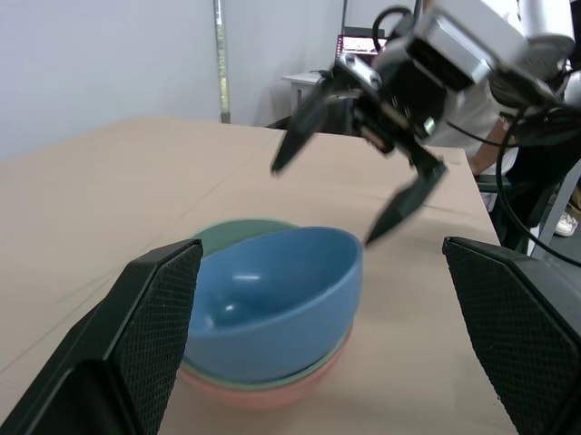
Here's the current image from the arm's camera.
[INFO] measured depth of the spot at pixel x=498, y=290: 7.6 cm
[INFO] the spot at pixel x=504, y=302 depth from viewpoint: 7.4 cm
[INFO] the spot at pixel x=294, y=327 depth: 17.8 cm
[INFO] the spot at pixel x=332, y=300/the spot at pixel x=279, y=285 closer to camera: The spot at pixel x=332, y=300
[INFO] the spot at pixel x=289, y=235 vs the spot at pixel x=535, y=305 depth delta: 21.1 cm
[INFO] Euclidean the spot at pixel x=294, y=327–the spot at pixel x=289, y=235: 10.6 cm
